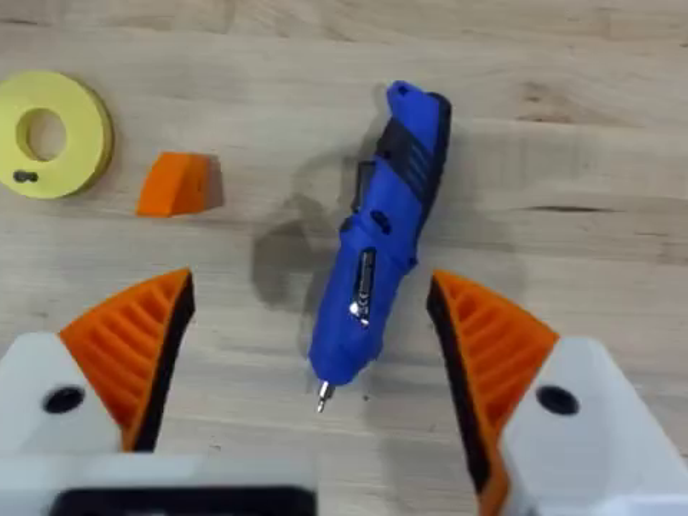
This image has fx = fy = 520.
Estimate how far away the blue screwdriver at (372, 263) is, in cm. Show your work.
Real size ≈ 19.9 cm
Opposite edges: (337, 384), (423, 93)
Size in pixels = √((423 − 337)² + (384 − 93)²) = 303 px
Depth = focal length × real size ÷ size in pixels = 520 × 19.9 ÷ 303 = 34.2 cm
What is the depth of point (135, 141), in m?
0.38
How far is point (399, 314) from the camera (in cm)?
38.5
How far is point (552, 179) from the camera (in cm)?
36.8
